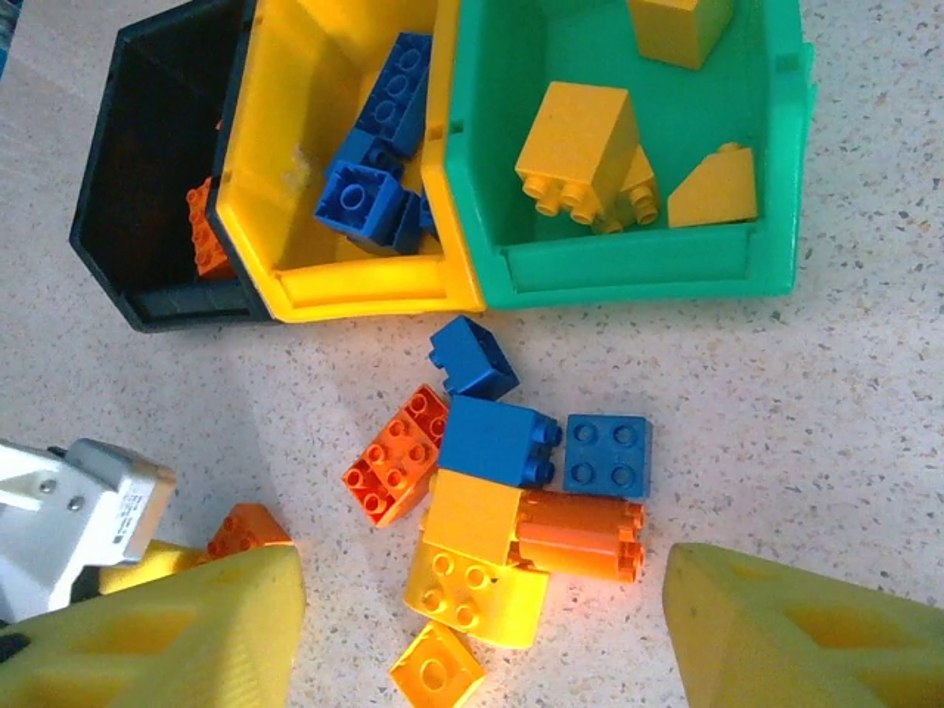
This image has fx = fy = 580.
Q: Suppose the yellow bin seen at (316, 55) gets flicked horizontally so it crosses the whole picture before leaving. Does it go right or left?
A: right
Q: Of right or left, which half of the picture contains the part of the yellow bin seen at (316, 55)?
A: left
